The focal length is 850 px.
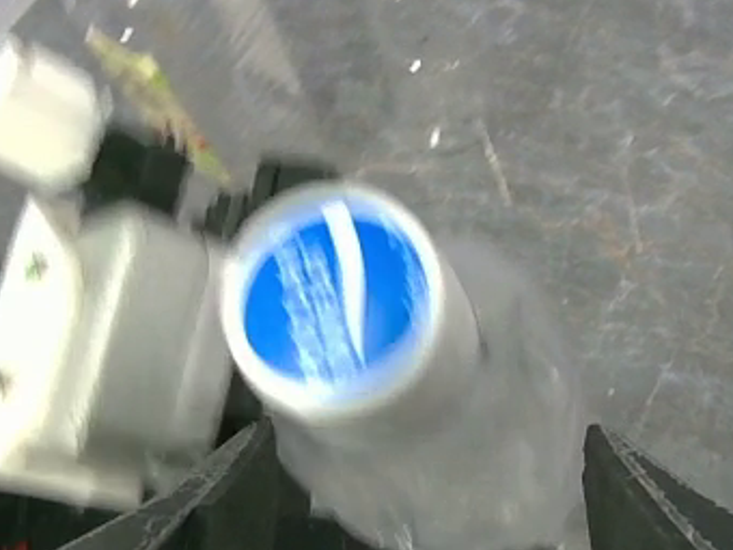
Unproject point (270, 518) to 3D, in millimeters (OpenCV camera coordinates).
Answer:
(-16, 40, 139)

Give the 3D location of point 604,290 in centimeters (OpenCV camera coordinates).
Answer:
(14.8, 0.9, 51.3)

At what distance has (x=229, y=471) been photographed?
0.12 meters

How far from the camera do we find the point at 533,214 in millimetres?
540

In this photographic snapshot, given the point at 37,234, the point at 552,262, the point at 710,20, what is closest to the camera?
the point at 37,234

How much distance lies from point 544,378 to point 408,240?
54 mm

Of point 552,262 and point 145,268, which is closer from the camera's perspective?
point 145,268

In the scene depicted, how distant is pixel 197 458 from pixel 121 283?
33 mm

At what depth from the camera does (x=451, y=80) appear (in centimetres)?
51.4

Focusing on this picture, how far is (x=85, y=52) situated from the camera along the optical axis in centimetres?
65.6

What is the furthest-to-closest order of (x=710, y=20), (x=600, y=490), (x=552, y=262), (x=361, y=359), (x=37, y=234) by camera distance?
(x=710, y=20)
(x=552, y=262)
(x=37, y=234)
(x=600, y=490)
(x=361, y=359)

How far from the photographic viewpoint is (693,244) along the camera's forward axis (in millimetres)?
513

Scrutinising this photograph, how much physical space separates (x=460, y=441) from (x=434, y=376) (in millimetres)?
28

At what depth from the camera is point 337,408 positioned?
0.346 feet

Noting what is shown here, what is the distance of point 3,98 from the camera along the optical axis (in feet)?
0.45

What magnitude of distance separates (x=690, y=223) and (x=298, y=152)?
0.858ft

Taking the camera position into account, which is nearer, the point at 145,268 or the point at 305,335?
the point at 305,335

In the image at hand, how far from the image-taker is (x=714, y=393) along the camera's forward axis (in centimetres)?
47.7

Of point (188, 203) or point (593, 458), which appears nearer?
point (593, 458)

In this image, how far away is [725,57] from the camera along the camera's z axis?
1.830ft

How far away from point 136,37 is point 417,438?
35.3cm

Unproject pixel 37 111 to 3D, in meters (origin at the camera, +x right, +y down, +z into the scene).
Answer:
(-0.052, -0.026, 0.141)

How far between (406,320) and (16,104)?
3.00 inches
